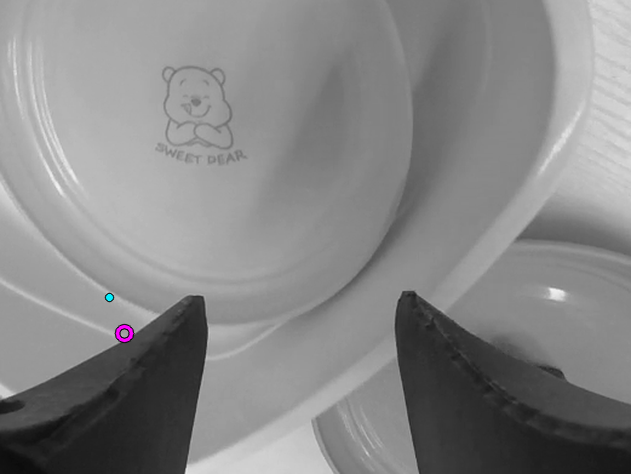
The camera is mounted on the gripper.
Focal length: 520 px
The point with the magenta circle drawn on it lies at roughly 11.5 inches from the camera.
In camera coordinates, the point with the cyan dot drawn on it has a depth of 11.7 inches.
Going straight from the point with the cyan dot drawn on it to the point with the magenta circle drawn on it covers 0.9 inches.
